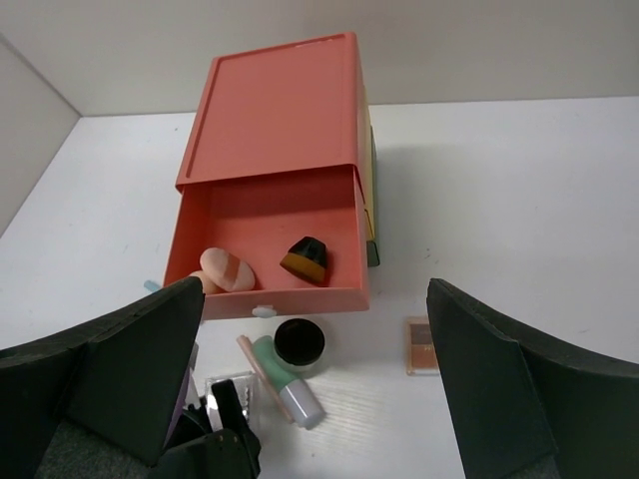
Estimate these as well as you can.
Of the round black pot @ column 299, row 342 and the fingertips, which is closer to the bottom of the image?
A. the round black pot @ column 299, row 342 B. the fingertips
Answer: A
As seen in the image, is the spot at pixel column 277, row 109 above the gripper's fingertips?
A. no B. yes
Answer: B
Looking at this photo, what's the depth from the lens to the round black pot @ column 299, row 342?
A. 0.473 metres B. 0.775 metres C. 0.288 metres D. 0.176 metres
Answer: A
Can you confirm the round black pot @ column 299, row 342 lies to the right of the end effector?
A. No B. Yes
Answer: A
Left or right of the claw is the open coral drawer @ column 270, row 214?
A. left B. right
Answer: A
